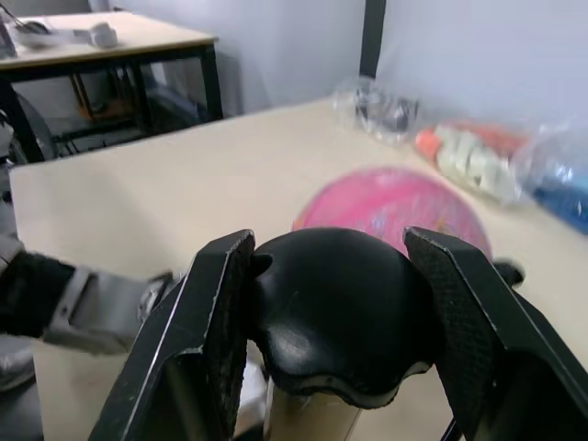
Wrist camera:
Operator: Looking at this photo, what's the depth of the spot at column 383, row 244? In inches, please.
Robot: 3.6
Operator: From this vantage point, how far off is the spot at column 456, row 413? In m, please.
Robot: 0.070
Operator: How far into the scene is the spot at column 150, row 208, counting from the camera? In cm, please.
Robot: 55.3
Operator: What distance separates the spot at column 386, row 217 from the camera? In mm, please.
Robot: 264
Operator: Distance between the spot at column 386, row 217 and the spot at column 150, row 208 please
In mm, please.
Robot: 410
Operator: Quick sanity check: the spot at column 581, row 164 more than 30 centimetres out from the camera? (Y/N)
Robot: Y
